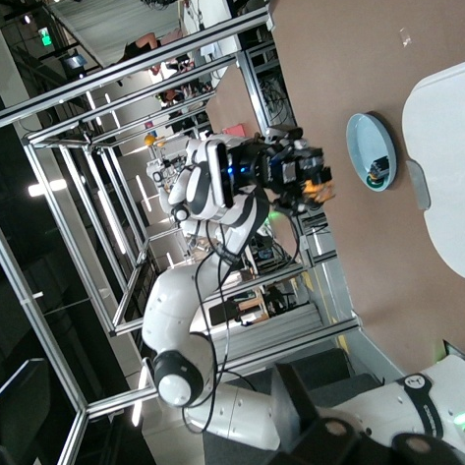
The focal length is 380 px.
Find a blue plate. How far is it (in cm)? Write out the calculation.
Pixel: (372, 151)
Edges: (359, 113), (385, 189)
Size in the image = sqrt((385 - 359)**2 + (189 - 113)**2) = 80 px
True size ~ 17.6 cm
Distance from the camera = focal length * true size / size in the image = 380 * 17.6 / 80 = 83.6 cm
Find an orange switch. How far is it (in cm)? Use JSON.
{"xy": [323, 190], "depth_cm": 52.4}
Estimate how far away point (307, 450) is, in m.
0.095
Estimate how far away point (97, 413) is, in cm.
153.4
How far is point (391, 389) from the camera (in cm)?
79.1
